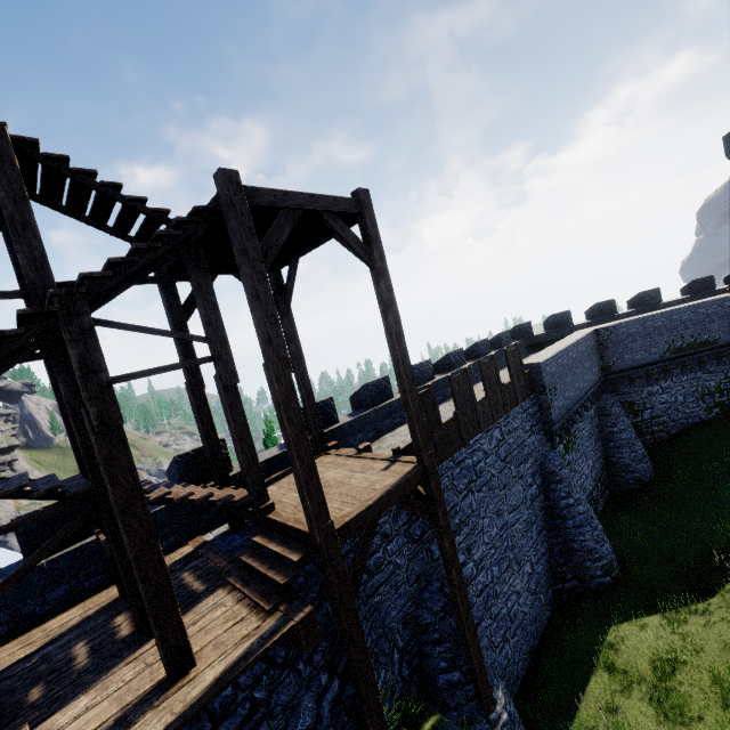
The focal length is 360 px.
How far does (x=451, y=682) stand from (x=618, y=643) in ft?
22.0

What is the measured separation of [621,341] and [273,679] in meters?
22.2

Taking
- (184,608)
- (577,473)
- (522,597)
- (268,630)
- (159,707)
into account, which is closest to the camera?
(159,707)

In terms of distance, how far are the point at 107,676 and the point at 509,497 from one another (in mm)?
11445

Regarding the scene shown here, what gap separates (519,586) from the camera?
489 inches

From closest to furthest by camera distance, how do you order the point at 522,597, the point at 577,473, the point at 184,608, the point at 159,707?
the point at 159,707, the point at 184,608, the point at 522,597, the point at 577,473

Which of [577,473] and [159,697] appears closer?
[159,697]

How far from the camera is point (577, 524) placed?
14.1 meters

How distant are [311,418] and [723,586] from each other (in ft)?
49.5

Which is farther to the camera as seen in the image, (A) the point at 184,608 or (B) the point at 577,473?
(B) the point at 577,473

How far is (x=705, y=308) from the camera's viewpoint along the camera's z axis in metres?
20.0

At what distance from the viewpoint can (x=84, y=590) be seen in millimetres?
7465

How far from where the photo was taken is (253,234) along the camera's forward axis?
18.8ft

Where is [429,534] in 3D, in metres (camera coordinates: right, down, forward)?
(1.69, 4.45, 9.59)

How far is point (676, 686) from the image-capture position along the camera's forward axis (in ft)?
31.9

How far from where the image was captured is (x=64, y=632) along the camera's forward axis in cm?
642

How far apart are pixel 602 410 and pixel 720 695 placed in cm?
1315

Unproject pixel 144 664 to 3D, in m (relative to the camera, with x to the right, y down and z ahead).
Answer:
(-3.13, 4.25, 5.18)

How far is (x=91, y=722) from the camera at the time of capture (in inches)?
175

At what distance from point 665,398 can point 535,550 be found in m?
14.0

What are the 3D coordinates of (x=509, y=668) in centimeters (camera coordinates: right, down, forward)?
(451, 951, 1141)

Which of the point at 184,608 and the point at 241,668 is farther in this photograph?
the point at 184,608

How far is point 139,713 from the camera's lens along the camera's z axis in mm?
4406
